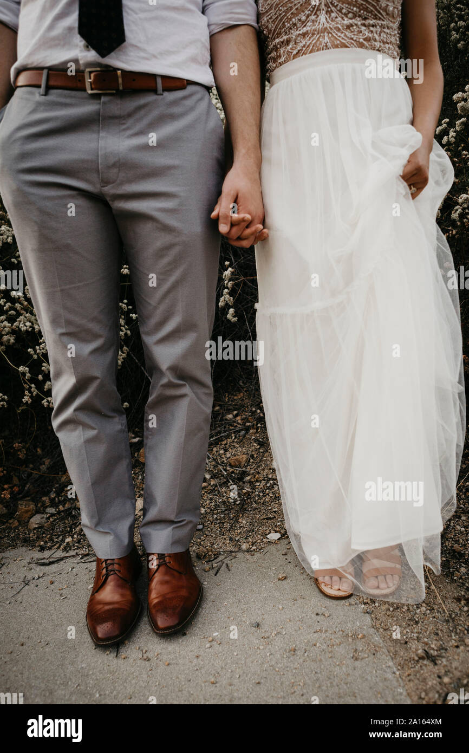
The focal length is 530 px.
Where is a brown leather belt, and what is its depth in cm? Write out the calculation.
Pixel: (98, 80)
Edge pixels: (17, 78), (207, 87)
Size in the image = sqrt((207 - 17)^2 + (87 - 78)^2) = 190 px
Physical size: about 34.8 cm
Distance from the camera = focal length * physical size / size in the image = 530 * 34.8 / 190 = 97.1 cm
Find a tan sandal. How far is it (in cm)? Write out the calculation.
Pixel: (382, 568)
Edge pixels: (377, 596), (385, 546)
Size in the image = sqrt((385 - 377)^2 + (596 - 546)^2) = 51 px
Physical size: about 10.6 cm
Distance from the camera = focal length * physical size / size in the image = 530 * 10.6 / 51 = 110.2 cm
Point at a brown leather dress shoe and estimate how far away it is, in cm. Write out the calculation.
Pixel: (114, 598)
Edge pixels: (103, 645), (134, 546)
Size in the image = sqrt((134 - 103)^2 + (645 - 546)^2) = 104 px
Physical size: about 21.5 cm
Distance from the camera = focal length * physical size / size in the image = 530 * 21.5 / 104 = 109.6 cm
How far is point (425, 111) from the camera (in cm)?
108.6
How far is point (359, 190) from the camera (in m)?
1.022
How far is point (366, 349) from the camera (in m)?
1.043
